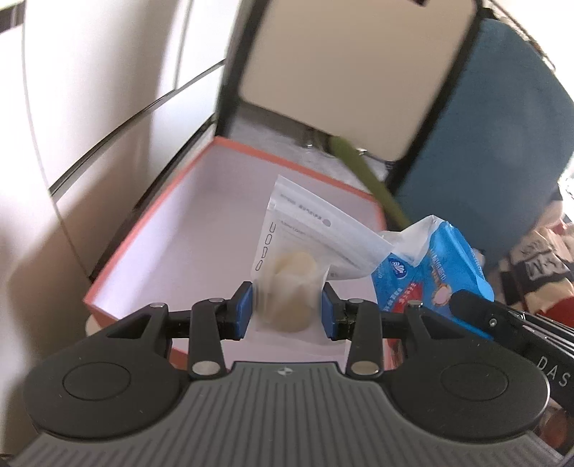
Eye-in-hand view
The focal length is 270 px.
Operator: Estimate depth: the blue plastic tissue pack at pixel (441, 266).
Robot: 17.2cm, roughly.
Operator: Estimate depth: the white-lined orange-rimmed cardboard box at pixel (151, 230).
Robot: 30.3cm, roughly.
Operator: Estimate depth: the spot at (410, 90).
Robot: 35.4cm, roughly.
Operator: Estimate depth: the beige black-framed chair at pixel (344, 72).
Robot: 36.6cm, roughly.
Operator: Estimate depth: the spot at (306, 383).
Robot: 5.6cm, roughly.
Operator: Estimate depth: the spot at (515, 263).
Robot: 45.4cm, roughly.
